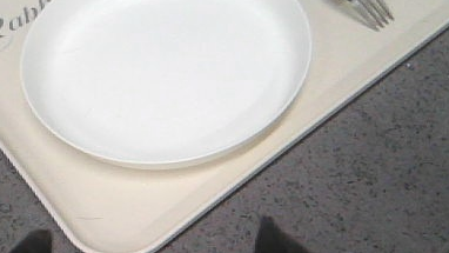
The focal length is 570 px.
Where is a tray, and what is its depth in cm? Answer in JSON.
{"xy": [119, 212], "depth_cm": 31.7}
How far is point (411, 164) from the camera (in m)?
0.313
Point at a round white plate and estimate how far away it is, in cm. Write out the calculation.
Pixel: (168, 55)
Edges: (23, 71), (311, 47)
Size in the image = √((311 − 23)² + (71 − 47)²) = 289 px
Physical size ≈ 18.0 cm
Distance = focal length × physical size ÷ size in the image = 570 × 18.0 ÷ 289 = 35.5 cm
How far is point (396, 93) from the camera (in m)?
0.342
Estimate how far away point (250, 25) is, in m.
0.385
